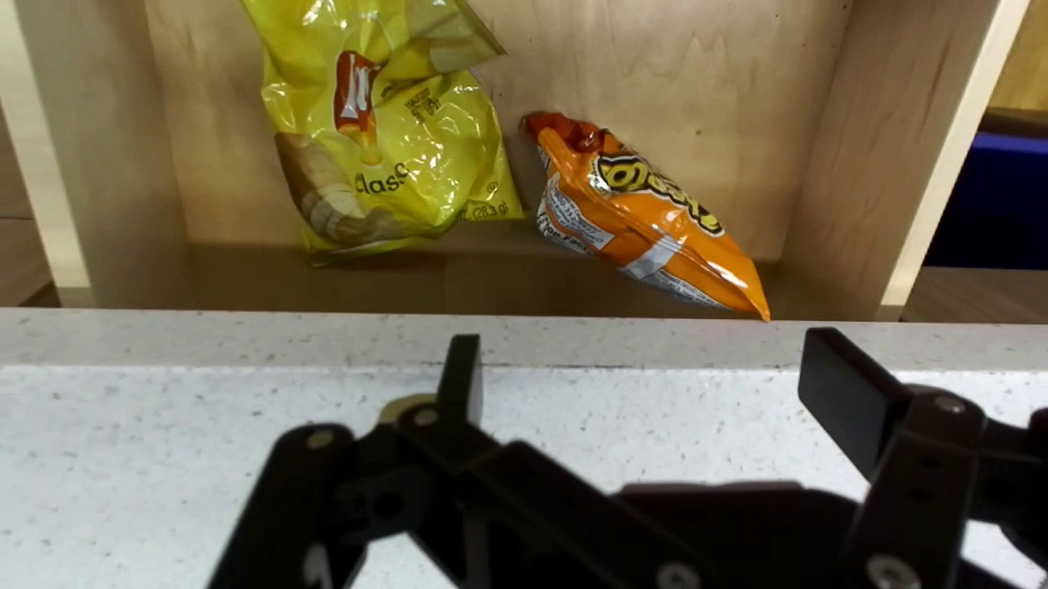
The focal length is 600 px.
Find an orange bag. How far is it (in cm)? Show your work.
Pixel: (620, 215)
Opposite edges: (622, 270), (666, 177)
Span in the image = √((666 − 622)² + (270 − 177)²) = 103 px
Real span ≈ 4.3 cm
Distance from the camera = focal length × real span ÷ span in the image = 600 × 4.3 ÷ 103 = 25.0 cm
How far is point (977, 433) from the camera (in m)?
0.102
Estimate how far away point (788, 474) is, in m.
0.234
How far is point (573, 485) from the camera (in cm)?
8.7
